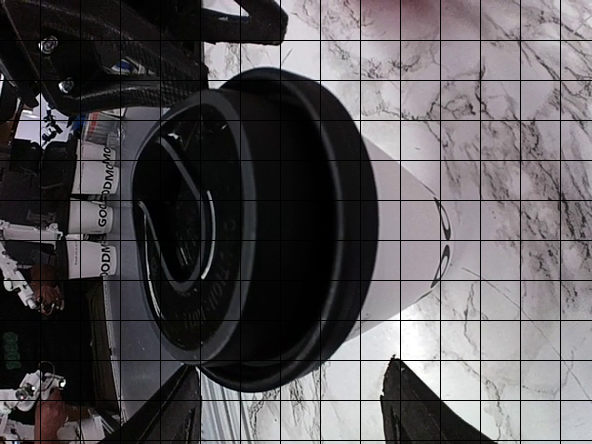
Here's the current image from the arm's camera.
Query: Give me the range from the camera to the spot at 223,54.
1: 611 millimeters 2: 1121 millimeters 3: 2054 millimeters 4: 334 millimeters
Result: 4
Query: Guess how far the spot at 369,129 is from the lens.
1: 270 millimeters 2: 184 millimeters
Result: 2
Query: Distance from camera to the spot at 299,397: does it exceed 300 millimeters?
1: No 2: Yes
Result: 1
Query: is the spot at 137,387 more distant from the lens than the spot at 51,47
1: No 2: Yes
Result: 2
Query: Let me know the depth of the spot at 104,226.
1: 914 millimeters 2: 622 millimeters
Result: 2
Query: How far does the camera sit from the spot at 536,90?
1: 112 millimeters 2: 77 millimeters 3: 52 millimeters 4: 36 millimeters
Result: 1
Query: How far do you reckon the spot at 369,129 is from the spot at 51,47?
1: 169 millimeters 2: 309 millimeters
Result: 1
